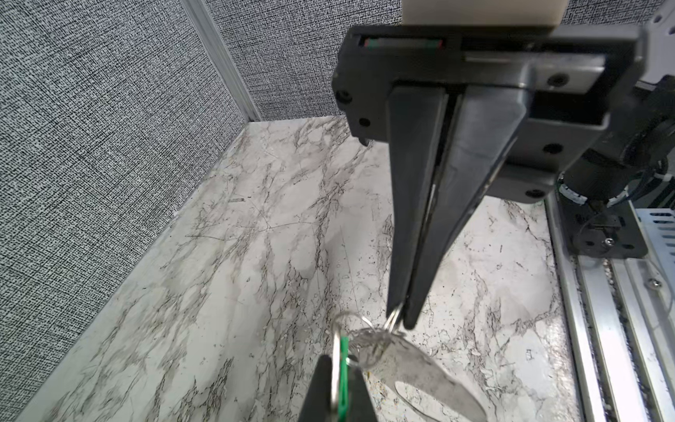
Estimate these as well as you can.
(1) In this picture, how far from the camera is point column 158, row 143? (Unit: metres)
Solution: Depth: 0.607 m.
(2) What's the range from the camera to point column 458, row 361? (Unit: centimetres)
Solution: 28.5 cm.
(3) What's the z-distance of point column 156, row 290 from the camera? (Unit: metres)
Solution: It's about 0.469 m away.
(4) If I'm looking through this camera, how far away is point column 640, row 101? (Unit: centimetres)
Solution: Close to 24.8 cm.
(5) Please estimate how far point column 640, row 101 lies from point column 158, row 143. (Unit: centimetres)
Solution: About 78.4 cm, straight-line.
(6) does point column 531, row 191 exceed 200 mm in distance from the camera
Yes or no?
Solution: No.
